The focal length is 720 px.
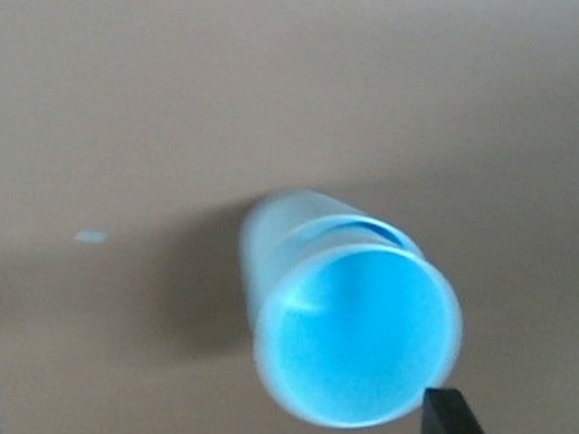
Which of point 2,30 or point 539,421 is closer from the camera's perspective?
point 2,30

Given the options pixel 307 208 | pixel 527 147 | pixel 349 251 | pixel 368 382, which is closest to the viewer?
pixel 349 251

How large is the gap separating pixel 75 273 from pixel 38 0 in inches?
5.36

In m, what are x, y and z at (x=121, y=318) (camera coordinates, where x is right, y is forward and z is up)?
(-0.088, 0.377, -0.052)

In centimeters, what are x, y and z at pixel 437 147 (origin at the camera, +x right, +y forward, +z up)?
(7.9, 38.9, 3.8)

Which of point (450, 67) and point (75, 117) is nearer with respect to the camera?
point (75, 117)

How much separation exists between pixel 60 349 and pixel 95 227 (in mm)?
69

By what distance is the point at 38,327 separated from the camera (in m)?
0.369

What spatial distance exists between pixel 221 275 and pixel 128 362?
0.068 m

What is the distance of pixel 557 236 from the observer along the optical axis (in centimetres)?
42.3

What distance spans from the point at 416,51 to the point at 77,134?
177 millimetres

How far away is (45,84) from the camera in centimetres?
33.4

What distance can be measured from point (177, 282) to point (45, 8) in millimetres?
153

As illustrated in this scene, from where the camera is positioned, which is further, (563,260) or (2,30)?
(563,260)

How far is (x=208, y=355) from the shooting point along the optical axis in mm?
395

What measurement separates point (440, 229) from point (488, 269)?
0.134 feet

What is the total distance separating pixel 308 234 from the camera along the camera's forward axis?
29.6 cm

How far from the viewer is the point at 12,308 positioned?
1.190 feet

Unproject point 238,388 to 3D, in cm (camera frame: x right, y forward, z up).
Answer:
(-2.9, 40.5, -9.4)

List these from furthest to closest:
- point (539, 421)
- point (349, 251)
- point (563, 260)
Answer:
point (539, 421) → point (563, 260) → point (349, 251)

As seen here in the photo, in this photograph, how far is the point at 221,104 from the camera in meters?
0.356

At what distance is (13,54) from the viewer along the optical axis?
0.326m

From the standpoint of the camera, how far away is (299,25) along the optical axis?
1.157 feet
